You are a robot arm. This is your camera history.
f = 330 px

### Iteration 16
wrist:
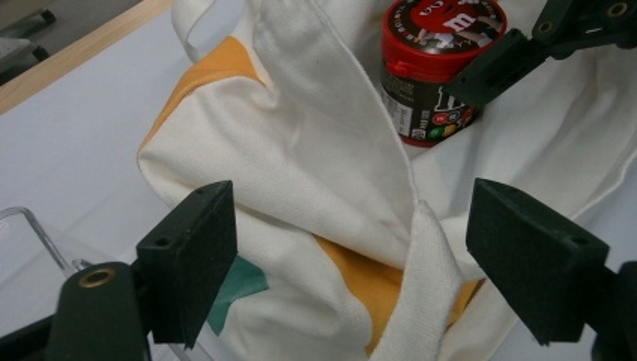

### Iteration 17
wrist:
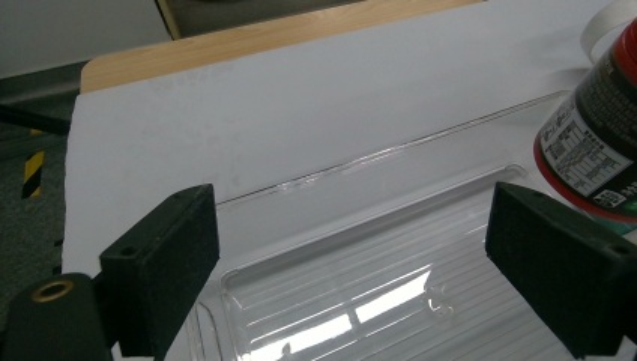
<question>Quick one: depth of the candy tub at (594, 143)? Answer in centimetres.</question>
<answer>It's about 13.3 centimetres away.</answer>
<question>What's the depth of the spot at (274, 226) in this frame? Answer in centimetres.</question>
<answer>Close to 24.0 centimetres.</answer>
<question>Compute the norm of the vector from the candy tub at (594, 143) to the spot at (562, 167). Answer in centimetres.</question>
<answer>Around 2.0 centimetres, point to point.</answer>
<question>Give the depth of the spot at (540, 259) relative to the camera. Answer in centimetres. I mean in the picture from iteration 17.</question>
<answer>It's about 6.3 centimetres away.</answer>
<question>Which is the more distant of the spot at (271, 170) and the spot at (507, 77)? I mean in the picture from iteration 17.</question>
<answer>The spot at (507, 77) is further.</answer>
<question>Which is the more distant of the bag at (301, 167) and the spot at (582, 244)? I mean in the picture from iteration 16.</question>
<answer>The bag at (301, 167) is deeper.</answer>
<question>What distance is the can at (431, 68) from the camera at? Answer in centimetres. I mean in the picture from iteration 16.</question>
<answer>It's about 16.5 centimetres away.</answer>
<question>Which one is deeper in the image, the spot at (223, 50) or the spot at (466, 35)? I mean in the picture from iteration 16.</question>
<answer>It would be the spot at (223, 50).</answer>
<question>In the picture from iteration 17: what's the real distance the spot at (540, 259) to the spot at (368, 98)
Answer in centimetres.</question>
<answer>Somewhere around 27.3 centimetres.</answer>
